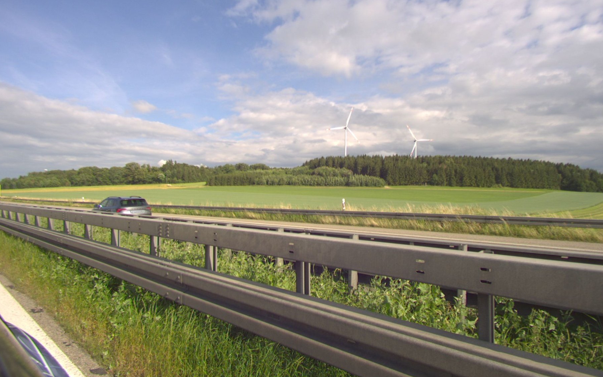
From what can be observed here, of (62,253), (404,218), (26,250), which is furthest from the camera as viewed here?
(404,218)

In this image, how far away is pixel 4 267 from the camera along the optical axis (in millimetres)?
6738

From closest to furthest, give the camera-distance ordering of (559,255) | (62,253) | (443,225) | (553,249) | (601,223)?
(62,253), (559,255), (553,249), (601,223), (443,225)

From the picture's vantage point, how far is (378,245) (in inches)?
425

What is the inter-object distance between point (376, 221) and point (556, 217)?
7305mm

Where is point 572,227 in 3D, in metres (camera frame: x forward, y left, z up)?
(12.02, -9.82, -1.36)

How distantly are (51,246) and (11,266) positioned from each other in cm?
155

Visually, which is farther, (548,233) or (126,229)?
(548,233)

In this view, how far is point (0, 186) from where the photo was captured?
7492 centimetres

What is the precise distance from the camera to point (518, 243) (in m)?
10.7

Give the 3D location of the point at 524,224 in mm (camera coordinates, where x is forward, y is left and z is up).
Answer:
(12946, -8708, -1361)

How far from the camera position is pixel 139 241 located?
297 inches

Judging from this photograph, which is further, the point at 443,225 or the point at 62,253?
the point at 443,225

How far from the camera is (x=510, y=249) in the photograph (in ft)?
31.7

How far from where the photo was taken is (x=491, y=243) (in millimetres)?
10803

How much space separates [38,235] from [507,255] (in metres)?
11.0

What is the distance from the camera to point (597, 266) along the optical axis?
7.51m

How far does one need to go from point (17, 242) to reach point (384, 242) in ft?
34.0

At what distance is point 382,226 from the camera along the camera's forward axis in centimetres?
1647

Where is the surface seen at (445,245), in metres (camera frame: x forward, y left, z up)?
(10.52, -4.56, -1.75)

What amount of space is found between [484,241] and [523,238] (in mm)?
2494

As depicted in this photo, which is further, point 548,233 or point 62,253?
point 548,233

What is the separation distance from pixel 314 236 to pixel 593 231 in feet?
32.1
